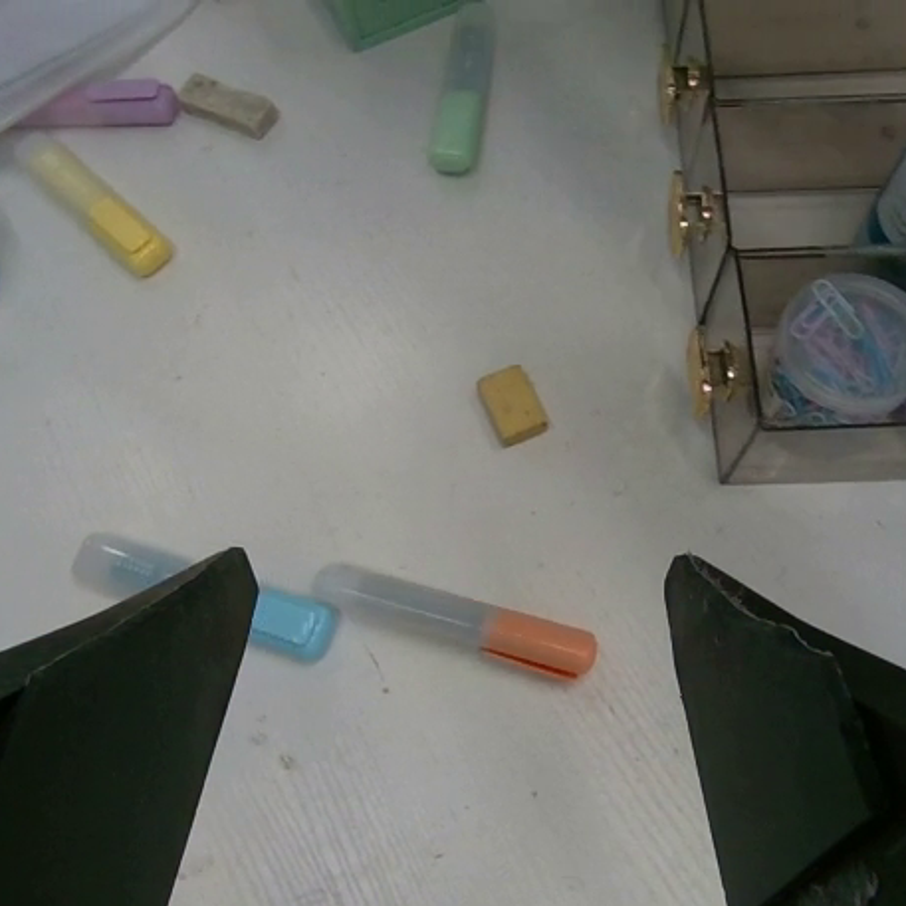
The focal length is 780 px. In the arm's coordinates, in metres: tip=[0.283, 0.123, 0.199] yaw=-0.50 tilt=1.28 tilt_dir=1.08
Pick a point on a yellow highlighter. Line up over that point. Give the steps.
Yellow highlighter: at (135, 242)
Where the gripper would land: (488, 700)
Offset right in the image ~ -0.180 m
Offset up in the image ~ 0.222 m
Image right, in the arm's axes = (cos(yaw), sin(yaw)) = (cos(-0.50), sin(-0.50)) = (0.878, -0.479)
Image up, in the arm's axes = (-sin(yaw), cos(yaw)) = (0.479, 0.878)
Move = offset right * image right + offset up * image up = -0.180 * (0.878, -0.479) + 0.222 * (0.479, 0.878) = (-0.052, 0.281) m
Goal = tip + move = (0.283, 0.123) + (-0.052, 0.281) = (0.231, 0.404) m
Distance to move = sqrt((-0.052)**2 + 0.281**2) = 0.286 m
Lined up already (within 0.02 m)? 0.286 >= 0.02, so no
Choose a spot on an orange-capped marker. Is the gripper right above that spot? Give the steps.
Orange-capped marker: at (554, 649)
Where the gripper would land: (488, 700)
Offset right in the image ~ 0.026 m
Offset up in the image ~ 0.017 m
Image right, in the arm's axes = (cos(yaw), sin(yaw)) = (cos(-0.50), sin(-0.50)) = (0.878, -0.479)
Image up, in the arm's axes = (-sin(yaw), cos(yaw)) = (0.479, 0.878)
Move = offset right * image right + offset up * image up = 0.026 * (0.878, -0.479) + 0.017 * (0.479, 0.878) = (0.031, 0.002) m
Goal = tip + move = (0.283, 0.123) + (0.031, 0.002) = (0.314, 0.125) m
Distance to move = sqrt(0.031**2 + 0.002**2) = 0.031 m
Lined up (within 0.02 m)? 0.031 >= 0.02, so no
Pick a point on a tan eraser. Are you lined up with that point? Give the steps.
Tan eraser: at (510, 397)
Where the gripper would land: (488, 700)
Offset right in the image ~ 0.009 m
Offset up in the image ~ 0.131 m
Image right, in the arm's axes = (cos(yaw), sin(yaw)) = (cos(-0.50), sin(-0.50)) = (0.878, -0.479)
Image up, in the arm's axes = (-sin(yaw), cos(yaw)) = (0.479, 0.878)
Move = offset right * image right + offset up * image up = 0.009 * (0.878, -0.479) + 0.131 * (0.479, 0.878) = (0.071, 0.111) m
Goal = tip + move = (0.283, 0.123) + (0.071, 0.111) = (0.354, 0.234) m
Distance to move = sqrt(0.071**2 + 0.111**2) = 0.132 m
Lined up (within 0.02 m)? 0.132 >= 0.02, so no
